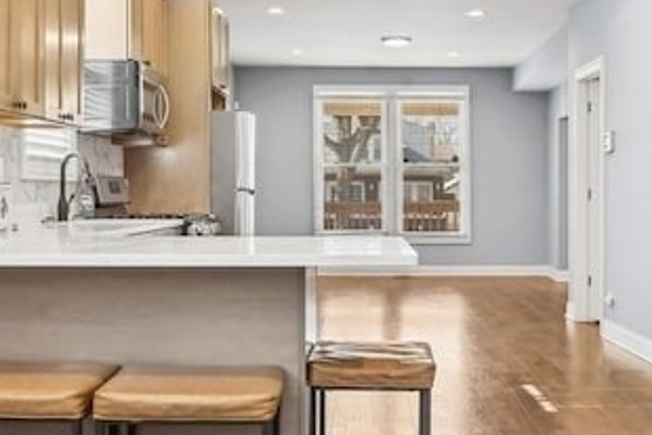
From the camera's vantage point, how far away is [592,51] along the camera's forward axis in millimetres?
7124

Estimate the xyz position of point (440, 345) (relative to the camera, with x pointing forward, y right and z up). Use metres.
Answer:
(6.65, 0.81, -0.90)

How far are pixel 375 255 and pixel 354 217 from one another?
9333mm

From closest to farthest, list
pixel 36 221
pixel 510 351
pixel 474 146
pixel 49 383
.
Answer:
pixel 49 383 → pixel 36 221 → pixel 510 351 → pixel 474 146

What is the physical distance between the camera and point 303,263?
8.11 feet

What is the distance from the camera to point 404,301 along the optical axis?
30.2ft

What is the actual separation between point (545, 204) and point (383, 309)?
4.12 meters

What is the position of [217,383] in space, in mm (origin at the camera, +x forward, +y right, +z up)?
(2468, -278, -428)

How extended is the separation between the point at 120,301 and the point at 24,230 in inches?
74.8

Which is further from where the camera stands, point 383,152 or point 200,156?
point 383,152

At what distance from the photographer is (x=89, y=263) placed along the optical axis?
2.43 m

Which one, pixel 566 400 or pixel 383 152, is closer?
pixel 566 400

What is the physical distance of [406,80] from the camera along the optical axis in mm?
11829

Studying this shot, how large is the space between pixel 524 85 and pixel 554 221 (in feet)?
5.64

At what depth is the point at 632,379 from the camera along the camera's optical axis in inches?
210

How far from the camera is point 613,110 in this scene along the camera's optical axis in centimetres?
651

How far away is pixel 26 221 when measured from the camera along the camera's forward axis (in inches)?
179

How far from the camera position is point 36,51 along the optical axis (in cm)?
389

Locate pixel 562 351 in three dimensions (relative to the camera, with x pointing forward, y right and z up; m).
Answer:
(6.30, 1.59, -0.90)

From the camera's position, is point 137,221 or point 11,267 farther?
point 137,221

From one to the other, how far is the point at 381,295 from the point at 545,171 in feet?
11.0

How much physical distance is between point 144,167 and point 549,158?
21.7ft

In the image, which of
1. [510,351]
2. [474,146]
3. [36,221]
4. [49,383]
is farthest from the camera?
[474,146]
